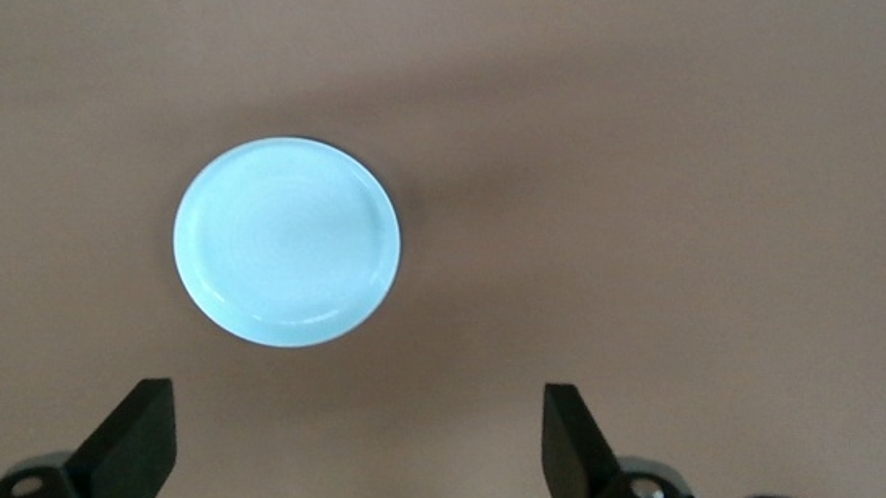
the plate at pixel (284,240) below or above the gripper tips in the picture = above
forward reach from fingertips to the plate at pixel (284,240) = 37 cm
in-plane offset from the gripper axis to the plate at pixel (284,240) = 9 cm to the left, then 4 cm down
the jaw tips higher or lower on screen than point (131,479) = higher
